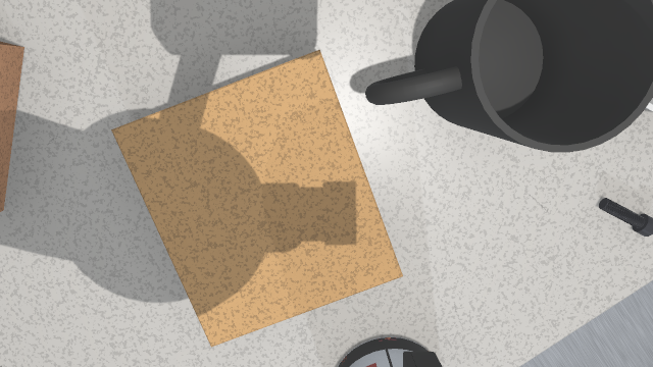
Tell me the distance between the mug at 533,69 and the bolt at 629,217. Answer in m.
0.109 m.
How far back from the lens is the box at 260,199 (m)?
0.285 m.
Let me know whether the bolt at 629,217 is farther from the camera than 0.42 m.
No.
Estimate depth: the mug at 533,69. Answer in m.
0.310 m.
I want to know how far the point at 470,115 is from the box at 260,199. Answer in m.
0.117 m.
